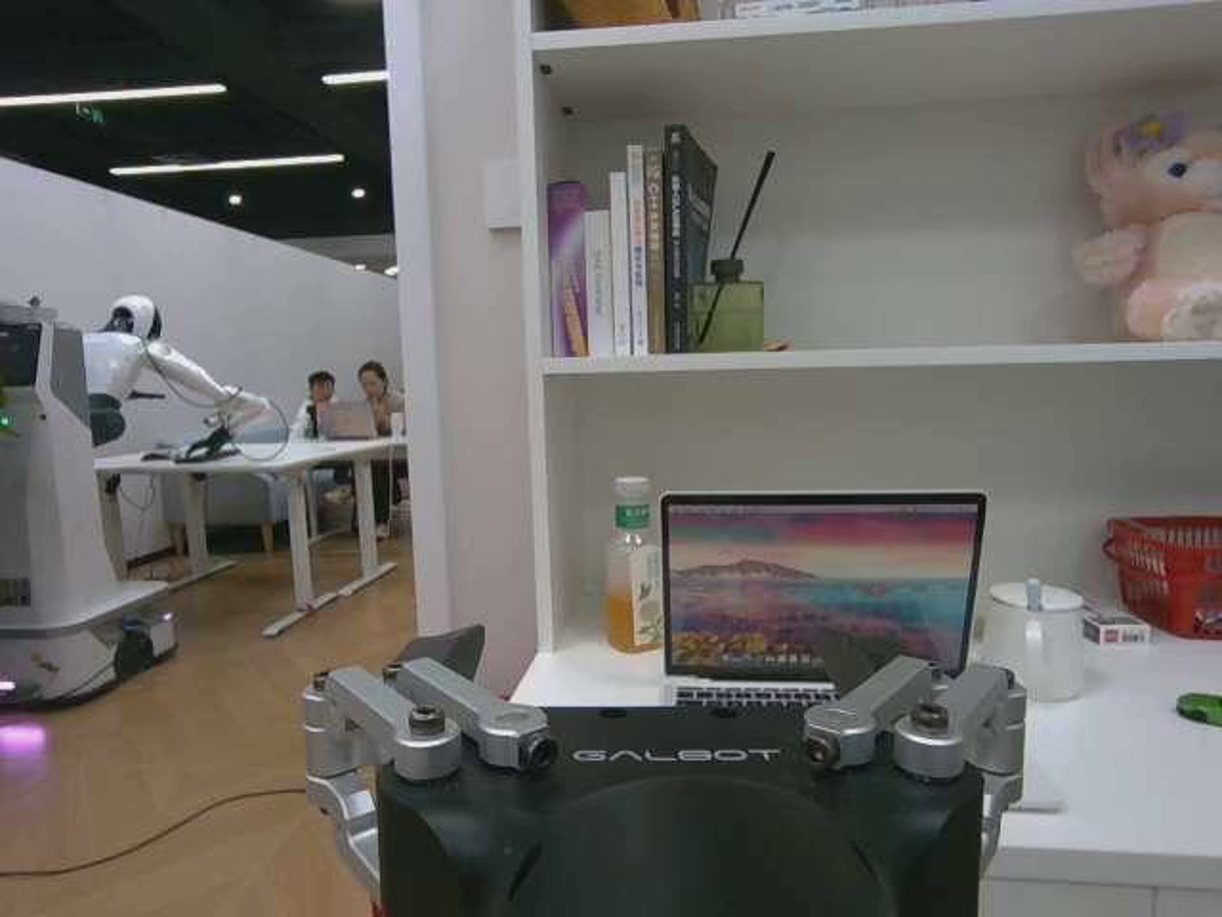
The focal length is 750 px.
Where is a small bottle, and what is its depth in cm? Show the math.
Position in the image: (634, 562)
Edge pixels: (632, 478), (632, 652)
Size in pixels = 652 − 478 = 174 px
Real size ≈ 20.3 cm
Distance from the camera = focal length × real size / size in pixels = 750 × 20.3 / 174 = 87.5 cm
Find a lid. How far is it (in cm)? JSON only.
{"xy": [1012, 593], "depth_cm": 76.4}
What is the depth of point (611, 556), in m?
0.883
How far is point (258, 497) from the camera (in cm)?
451.2
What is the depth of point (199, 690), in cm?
267.4
